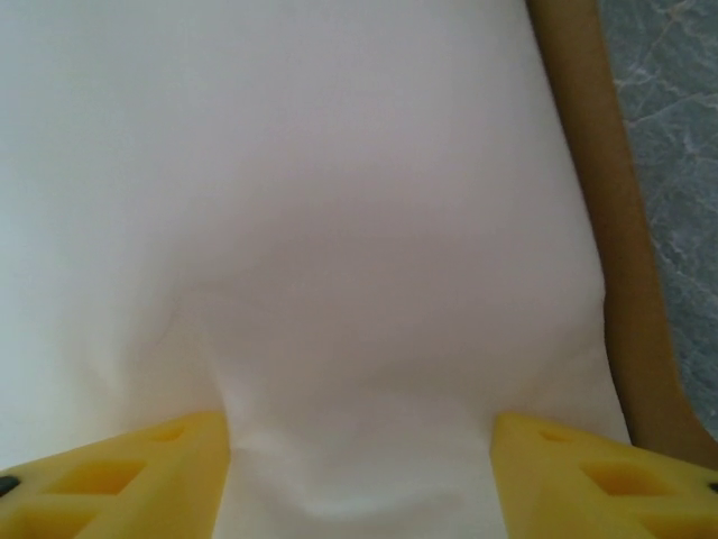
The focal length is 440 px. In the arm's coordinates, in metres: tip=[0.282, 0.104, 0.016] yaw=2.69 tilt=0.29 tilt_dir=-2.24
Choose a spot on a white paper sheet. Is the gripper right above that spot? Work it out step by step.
White paper sheet: at (340, 174)
Going straight down, the gripper lands at: (359, 434)
Gap right in the image ≈ -0.002 m
Gap up in the image ≈ 0.053 m
Image right, in the arm's axes = (cos(yaw), sin(yaw)) = (cos(2.69), sin(2.69)) = (-0.900, 0.436)
Image up, in the arm's axes = (-sin(yaw), cos(yaw)) = (-0.436, -0.900)
Move = gap right × image right + gap up × image up = -0.002 × (-0.900, 0.436) + 0.053 × (-0.436, -0.900) = (-0.021, -0.049) m
Goal = tip + move = (0.282, 0.104) + (-0.021, -0.049) = (0.261, 0.055) m
Distance to move = √((-0.021)² + (-0.049)²) = 0.053 m
Lined up (within 0.02 m)? 0.053 ≥ 0.02, so no
